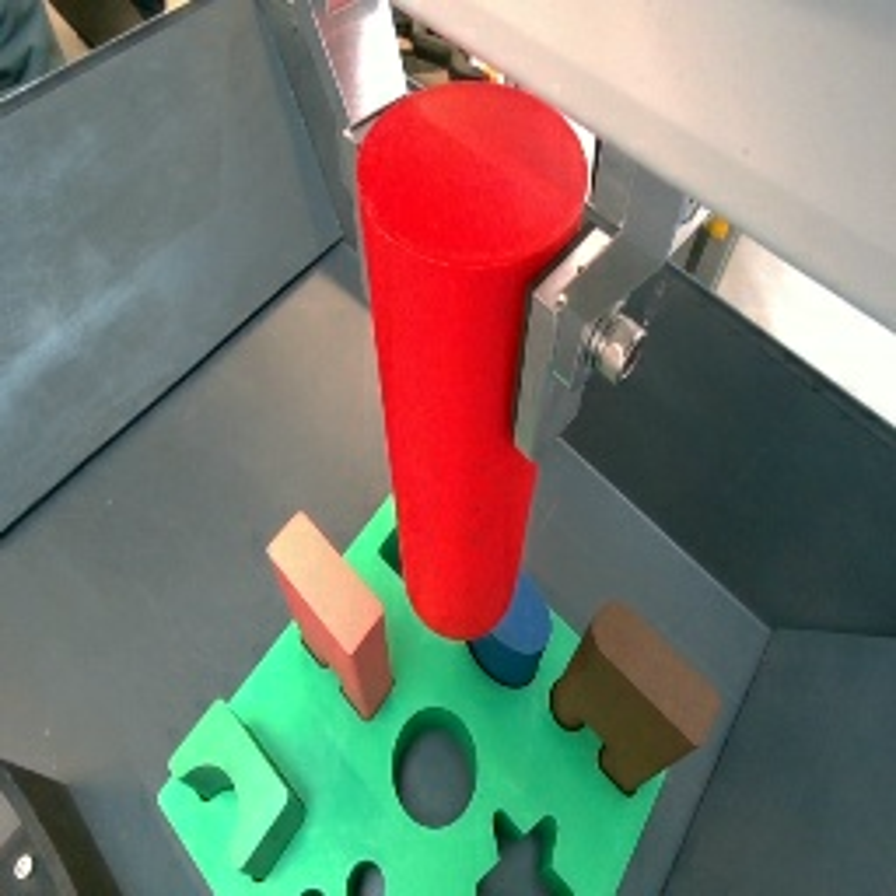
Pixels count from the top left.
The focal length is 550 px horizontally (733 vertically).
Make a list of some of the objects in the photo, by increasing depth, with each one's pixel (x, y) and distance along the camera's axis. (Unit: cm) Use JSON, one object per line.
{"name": "brown block", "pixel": [649, 708], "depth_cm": 25.7}
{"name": "brown block", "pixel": [341, 621], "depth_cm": 26.7}
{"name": "green block", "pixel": [218, 757], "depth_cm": 28.7}
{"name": "blue block", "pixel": [512, 656], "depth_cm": 32.0}
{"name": "green puzzle board", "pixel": [334, 761], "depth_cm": 33.4}

